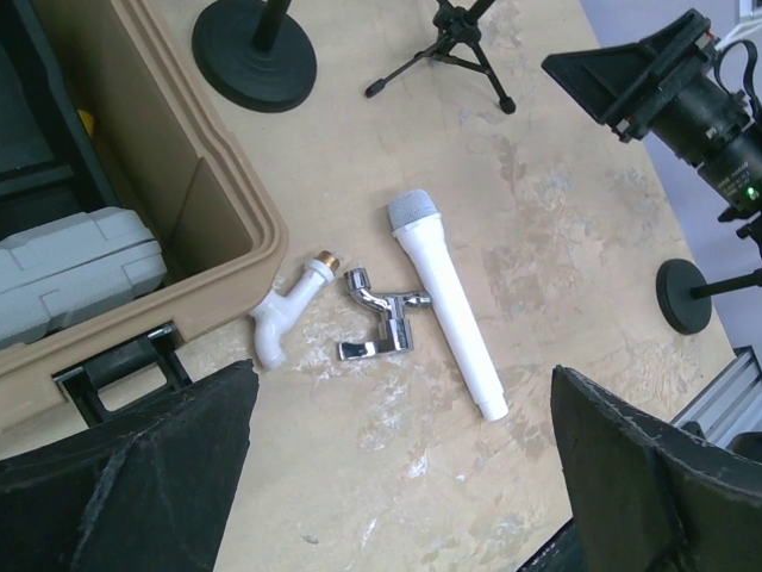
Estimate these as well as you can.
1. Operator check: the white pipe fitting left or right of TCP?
left
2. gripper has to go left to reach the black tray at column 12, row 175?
Yes.
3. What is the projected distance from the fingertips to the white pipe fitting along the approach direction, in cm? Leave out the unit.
17.7
